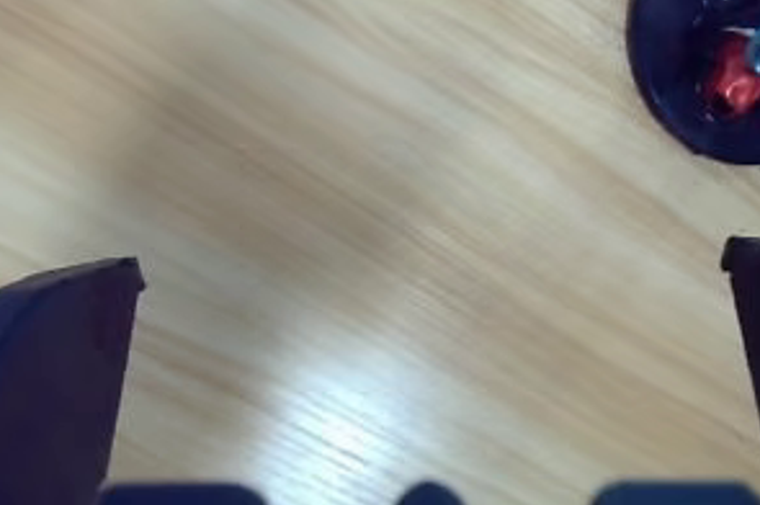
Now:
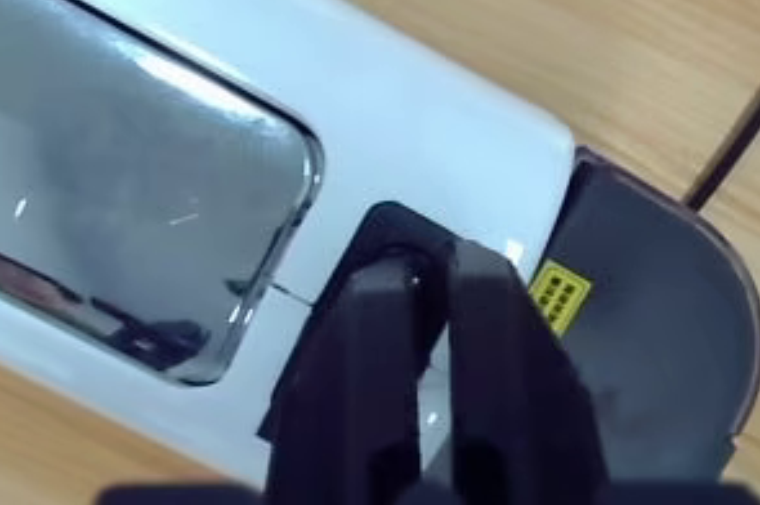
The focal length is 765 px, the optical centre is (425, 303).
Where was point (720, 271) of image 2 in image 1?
out of view
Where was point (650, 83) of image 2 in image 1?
out of view
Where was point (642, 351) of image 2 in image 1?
out of view
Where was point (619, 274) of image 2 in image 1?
out of view
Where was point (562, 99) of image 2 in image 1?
out of view
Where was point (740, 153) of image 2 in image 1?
out of view
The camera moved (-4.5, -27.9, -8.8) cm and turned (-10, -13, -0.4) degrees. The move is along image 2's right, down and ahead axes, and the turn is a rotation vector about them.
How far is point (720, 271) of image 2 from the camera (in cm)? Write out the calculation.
Same point in image 1: out of view, so can't triangulate
Estimated depth ≈ 18.1 cm
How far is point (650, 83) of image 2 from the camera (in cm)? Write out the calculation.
Same point in image 1: out of view, so can't triangulate
Estimated depth ≈ 33.9 cm
